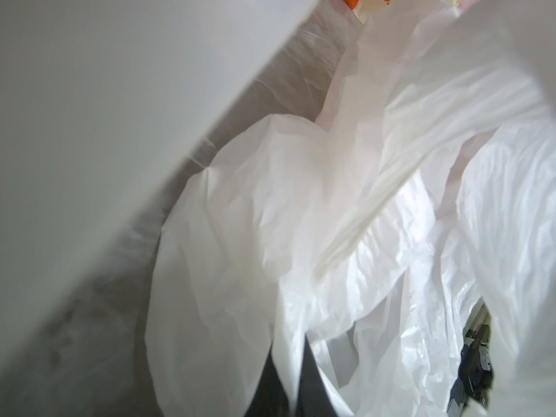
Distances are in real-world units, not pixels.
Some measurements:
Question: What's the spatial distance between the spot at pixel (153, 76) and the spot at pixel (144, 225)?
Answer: 0.080 metres

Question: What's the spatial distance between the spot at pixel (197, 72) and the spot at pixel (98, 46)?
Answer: 0.051 metres

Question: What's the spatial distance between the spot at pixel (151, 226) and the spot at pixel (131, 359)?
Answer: 0.053 metres

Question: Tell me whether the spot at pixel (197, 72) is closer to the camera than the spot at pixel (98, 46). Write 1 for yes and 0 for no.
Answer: 0

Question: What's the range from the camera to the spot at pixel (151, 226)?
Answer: 0.115 metres

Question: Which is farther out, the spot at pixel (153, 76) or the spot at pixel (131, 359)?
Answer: the spot at pixel (153, 76)

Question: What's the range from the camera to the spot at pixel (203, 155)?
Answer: 0.141 metres

